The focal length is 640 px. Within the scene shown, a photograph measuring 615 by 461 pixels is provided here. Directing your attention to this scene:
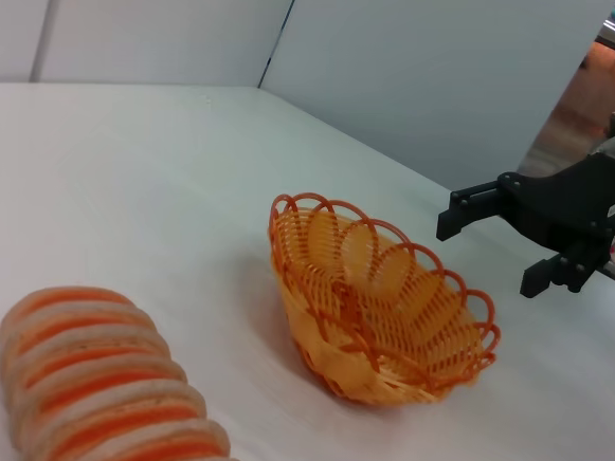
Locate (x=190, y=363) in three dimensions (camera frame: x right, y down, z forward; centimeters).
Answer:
(-5.4, 6.1, 29.8)

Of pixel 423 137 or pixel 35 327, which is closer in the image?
pixel 35 327

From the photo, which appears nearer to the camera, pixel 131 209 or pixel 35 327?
pixel 35 327

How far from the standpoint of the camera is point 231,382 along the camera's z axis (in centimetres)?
29.8

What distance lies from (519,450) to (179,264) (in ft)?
0.698

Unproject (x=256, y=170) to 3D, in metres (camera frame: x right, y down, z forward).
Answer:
(-0.045, -0.054, 0.576)

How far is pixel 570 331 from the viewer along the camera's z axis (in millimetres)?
541

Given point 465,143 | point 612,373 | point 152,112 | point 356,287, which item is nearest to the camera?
point 356,287

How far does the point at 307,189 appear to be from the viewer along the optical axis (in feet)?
1.926

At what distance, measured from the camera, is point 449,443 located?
0.326m

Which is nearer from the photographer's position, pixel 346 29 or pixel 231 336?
pixel 231 336

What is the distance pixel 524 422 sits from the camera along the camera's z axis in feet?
1.234

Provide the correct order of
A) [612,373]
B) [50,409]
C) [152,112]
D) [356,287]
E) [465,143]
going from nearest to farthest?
1. [50,409]
2. [356,287]
3. [612,373]
4. [152,112]
5. [465,143]

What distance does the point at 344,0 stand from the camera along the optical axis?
2.720 feet

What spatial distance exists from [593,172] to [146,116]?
372 mm

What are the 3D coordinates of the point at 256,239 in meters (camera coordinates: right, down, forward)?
(-0.035, 0.006, 0.447)

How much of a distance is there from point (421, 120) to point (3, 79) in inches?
19.72

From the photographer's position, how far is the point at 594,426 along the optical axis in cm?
40.8

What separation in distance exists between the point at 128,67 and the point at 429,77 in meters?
0.377

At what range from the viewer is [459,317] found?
0.372 m

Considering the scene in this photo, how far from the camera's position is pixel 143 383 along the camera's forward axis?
211mm

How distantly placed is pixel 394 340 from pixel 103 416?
209 millimetres

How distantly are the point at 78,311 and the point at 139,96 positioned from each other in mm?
428
